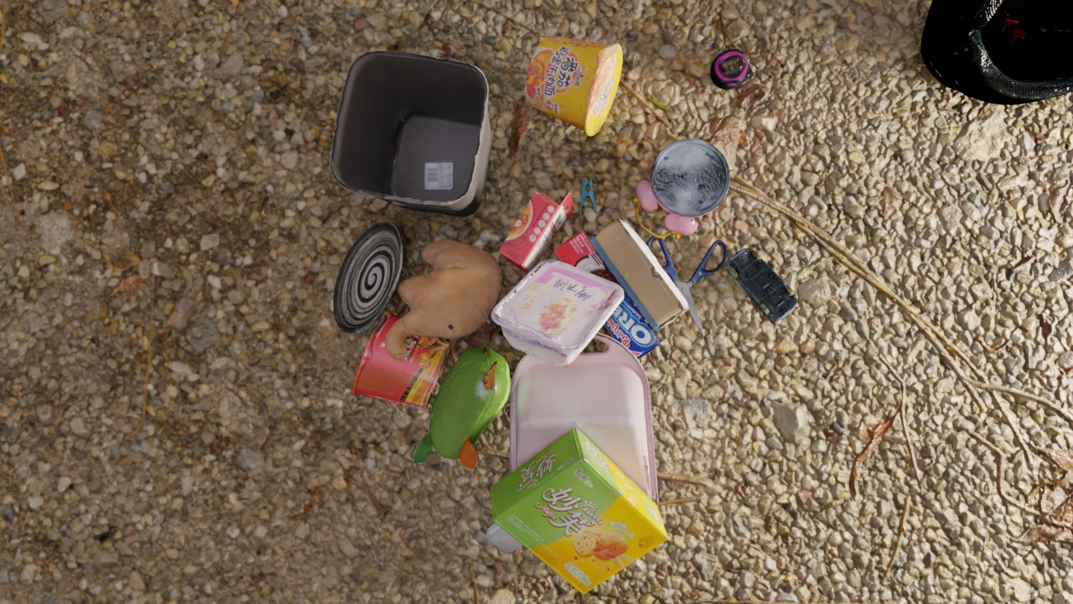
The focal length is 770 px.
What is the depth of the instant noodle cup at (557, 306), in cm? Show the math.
Edge pixels: (589, 272), (522, 352)
Physical span ≈ 14.5 cm
Apparent span = √((589 - 522)² + (352 - 272)²) = 104 px
Distance = focal length × physical span / apparent span = 770 × 14.5 / 104 = 107.4 cm
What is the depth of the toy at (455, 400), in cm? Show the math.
Edge pixels: (480, 347), (422, 462)
Physical span ≈ 18.6 cm
Apparent span = √((480 - 422)² + (462 - 347)²) = 129 px
Distance = focal length × physical span / apparent span = 770 × 18.6 / 129 = 111.0 cm
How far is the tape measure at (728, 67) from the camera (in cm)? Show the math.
Edge pixels: (710, 71), (752, 71)
Physical span ≈ 6.5 cm
Apparent span = 752 - 710 = 42 px
Distance = focal length × physical span / apparent span = 770 × 6.5 / 42 = 119.2 cm
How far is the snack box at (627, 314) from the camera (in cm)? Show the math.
Edge pixels: (569, 238), (645, 354)
Physical span ≈ 20.9 cm
Apparent span = √((645 - 569)² + (354 - 238)²) = 139 px
Distance = focal length × physical span / apparent span = 770 × 20.9 / 139 = 115.8 cm
